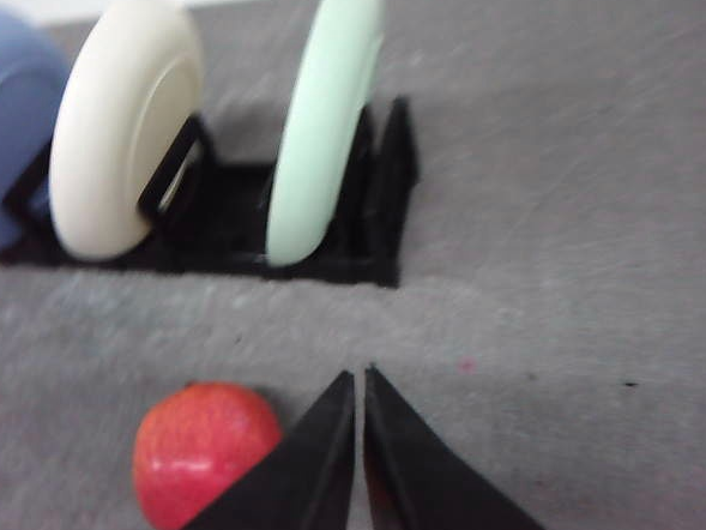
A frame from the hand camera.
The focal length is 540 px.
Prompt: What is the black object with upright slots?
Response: It is a rack holding plates.

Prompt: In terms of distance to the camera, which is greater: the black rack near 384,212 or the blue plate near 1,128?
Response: the blue plate

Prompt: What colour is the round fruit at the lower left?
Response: The fruit is red.

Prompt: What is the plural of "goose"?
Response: The plural of "goose" is "geese".

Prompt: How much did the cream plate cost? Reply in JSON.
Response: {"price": null, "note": "The price can't be told from the photo."}

